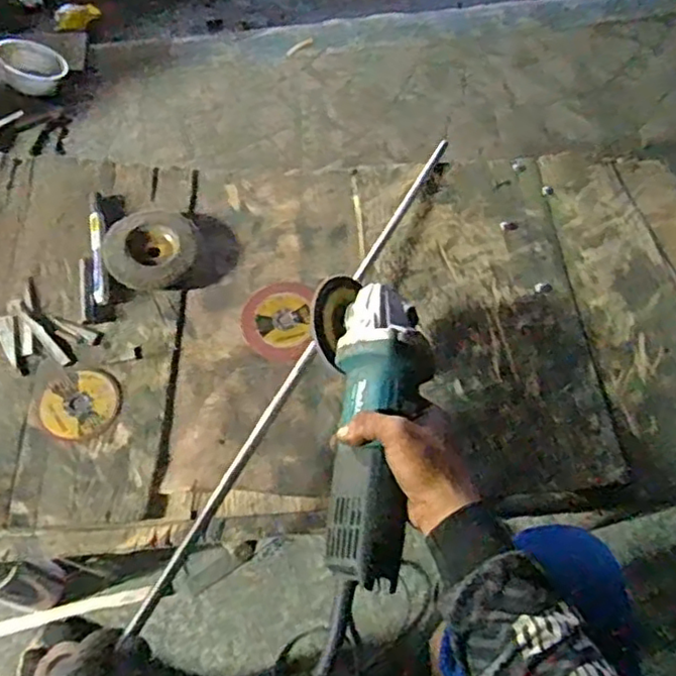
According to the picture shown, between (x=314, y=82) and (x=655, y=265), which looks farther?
(x=314, y=82)

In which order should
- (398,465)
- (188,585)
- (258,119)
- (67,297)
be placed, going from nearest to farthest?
(398,465) → (67,297) → (188,585) → (258,119)

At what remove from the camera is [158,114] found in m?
1.33

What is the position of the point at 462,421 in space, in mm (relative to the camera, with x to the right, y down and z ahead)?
(129, 83, 677)

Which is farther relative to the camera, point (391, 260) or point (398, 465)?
point (391, 260)

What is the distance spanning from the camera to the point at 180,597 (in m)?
0.96

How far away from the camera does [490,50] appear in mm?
1453

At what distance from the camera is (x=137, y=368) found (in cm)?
68.3

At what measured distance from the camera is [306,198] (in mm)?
803

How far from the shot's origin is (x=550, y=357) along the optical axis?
27.45 inches

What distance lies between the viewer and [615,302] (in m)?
0.72

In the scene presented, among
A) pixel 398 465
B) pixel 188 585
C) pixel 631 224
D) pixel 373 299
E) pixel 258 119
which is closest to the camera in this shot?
pixel 398 465

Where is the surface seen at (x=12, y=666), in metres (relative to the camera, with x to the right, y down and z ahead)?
(-0.427, 0.428, 0.934)

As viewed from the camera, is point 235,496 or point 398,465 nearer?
point 398,465

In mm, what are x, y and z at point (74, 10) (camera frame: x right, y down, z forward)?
(-707, -885, 1728)

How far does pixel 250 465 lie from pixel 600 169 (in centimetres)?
55.8

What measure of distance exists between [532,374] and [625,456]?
0.12m

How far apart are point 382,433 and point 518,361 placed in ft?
0.81

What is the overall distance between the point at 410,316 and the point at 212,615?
586mm

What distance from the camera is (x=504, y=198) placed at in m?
0.79

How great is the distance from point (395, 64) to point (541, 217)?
0.81 m

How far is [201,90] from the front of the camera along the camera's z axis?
1345mm

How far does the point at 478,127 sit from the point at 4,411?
41.78 inches
